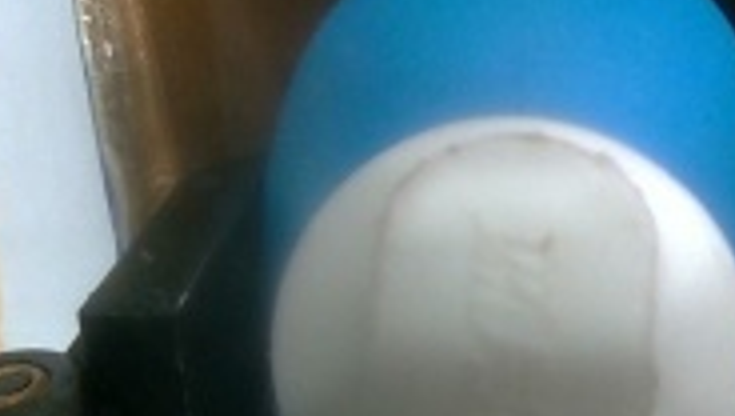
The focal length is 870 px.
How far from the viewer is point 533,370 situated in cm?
7.0

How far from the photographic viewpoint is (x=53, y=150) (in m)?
0.279

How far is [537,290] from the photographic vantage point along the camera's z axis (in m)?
0.068

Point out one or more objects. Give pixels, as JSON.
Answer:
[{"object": "blue bottle", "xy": [533, 74]}, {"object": "brown inner walls", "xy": [173, 14]}]

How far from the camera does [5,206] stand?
287 mm

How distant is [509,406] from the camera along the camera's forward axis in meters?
0.071

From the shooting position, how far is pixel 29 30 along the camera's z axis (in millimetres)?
275
